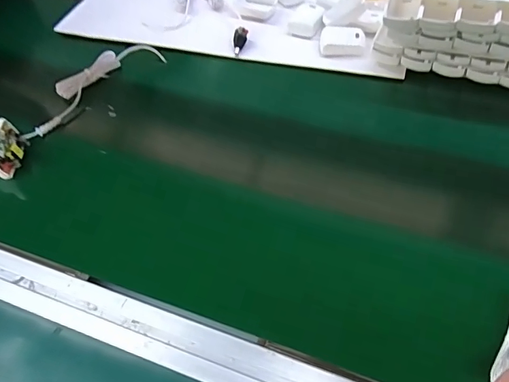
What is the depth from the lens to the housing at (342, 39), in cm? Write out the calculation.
Edge pixels: (319, 41), (365, 41)
Real size parallel to the image plane ≈ 6.2 cm
Size in pixels = 365 − 319 = 46 px
Focal length ≈ 420 px
Depth = focal length × real size ÷ size in pixels = 420 × 6.2 ÷ 46 = 56.6 cm
